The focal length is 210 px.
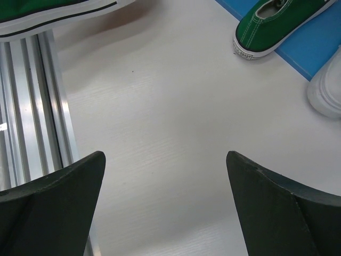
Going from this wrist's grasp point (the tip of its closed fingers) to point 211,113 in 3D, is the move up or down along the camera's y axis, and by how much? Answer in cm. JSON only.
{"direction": "up", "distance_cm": 4.6}

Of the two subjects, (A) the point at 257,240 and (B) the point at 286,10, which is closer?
(A) the point at 257,240

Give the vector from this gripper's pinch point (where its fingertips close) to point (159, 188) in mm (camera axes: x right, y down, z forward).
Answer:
(-12, 67, 157)

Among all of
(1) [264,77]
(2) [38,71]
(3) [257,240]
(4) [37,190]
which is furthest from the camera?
(2) [38,71]

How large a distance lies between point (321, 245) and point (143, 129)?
0.927 feet

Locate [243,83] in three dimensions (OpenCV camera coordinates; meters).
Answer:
(0.119, -0.075, 0.337)

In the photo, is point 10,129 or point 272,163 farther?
point 10,129

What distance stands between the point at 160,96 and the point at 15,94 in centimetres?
24.9

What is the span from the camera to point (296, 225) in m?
0.07

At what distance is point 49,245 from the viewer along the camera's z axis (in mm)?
80

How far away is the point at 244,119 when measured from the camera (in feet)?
1.06

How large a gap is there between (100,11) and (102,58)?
0.07 metres

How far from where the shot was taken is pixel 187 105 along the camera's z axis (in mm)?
334

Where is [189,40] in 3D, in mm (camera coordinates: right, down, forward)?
(33, -154, 360)

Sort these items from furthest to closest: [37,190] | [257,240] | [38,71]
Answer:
1. [38,71]
2. [257,240]
3. [37,190]

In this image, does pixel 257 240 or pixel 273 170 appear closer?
pixel 257 240

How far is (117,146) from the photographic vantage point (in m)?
0.32

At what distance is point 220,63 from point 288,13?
0.12 meters

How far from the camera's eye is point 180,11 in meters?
0.38

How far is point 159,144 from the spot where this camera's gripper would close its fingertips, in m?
0.17

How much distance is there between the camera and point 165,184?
0.31 metres

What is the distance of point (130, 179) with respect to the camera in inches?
12.27

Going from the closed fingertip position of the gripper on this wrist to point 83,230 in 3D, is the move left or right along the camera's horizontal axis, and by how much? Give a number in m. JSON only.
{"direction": "left", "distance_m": 0.044}

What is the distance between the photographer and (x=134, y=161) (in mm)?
318

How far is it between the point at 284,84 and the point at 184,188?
22.9cm

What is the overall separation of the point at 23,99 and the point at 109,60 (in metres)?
0.16

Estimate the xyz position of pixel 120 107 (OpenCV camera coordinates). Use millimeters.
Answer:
(-81, -36, 339)
